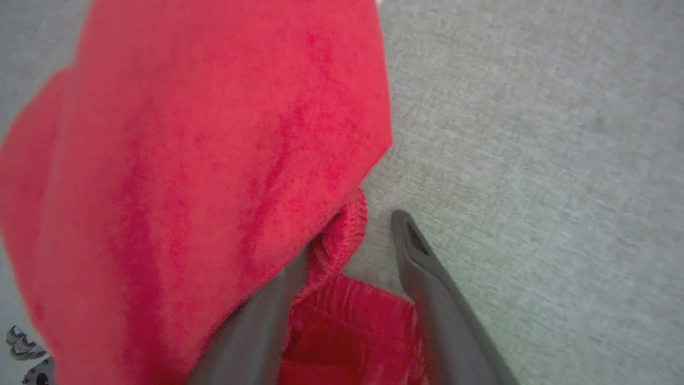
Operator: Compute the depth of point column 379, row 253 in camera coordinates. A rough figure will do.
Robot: 10 centimetres
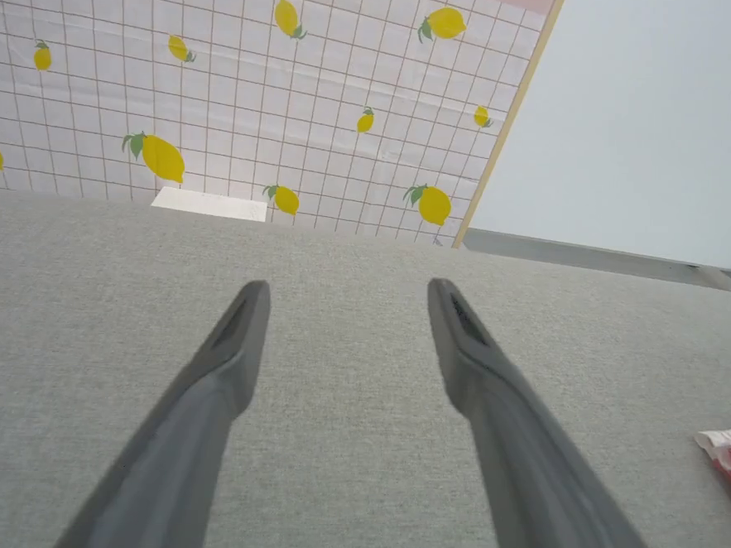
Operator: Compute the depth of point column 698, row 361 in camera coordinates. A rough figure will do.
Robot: 36 centimetres
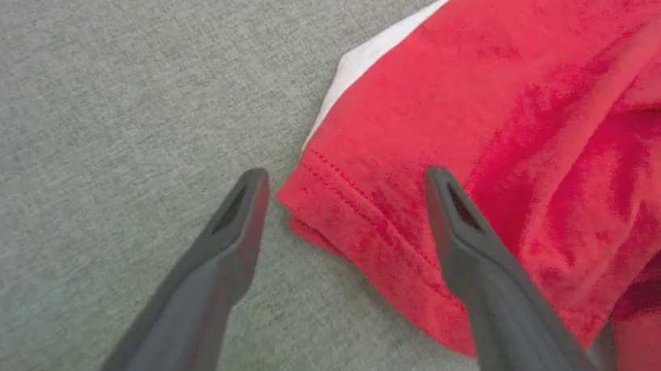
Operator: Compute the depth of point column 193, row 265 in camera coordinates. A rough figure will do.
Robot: 8 centimetres
